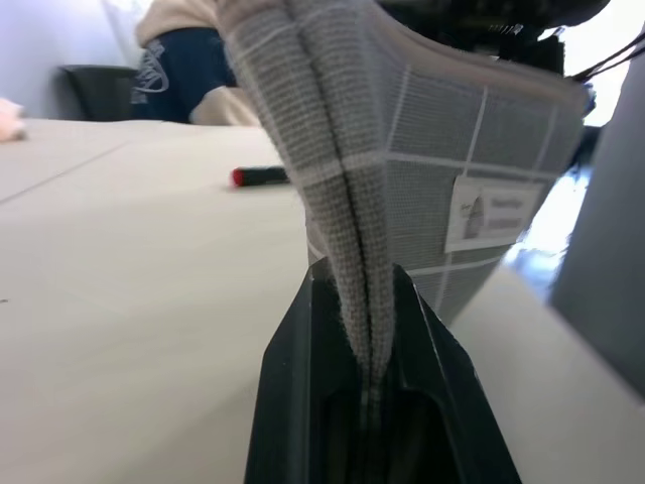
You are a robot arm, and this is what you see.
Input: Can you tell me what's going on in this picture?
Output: A black gripper is holding up a piece of grey checked fabric above a white table, with a marker lying on the table and someone sitting in the background.
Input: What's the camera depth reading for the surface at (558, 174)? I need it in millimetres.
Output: Looks like 152 millimetres.
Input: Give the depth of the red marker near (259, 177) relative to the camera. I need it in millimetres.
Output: About 401 millimetres from the camera.
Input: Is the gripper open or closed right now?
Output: Closed on the fabric
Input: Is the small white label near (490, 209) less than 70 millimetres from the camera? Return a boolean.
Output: False
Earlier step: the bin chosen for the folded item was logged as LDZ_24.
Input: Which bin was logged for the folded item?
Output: The bin logged for the folded item was LDZ_24.
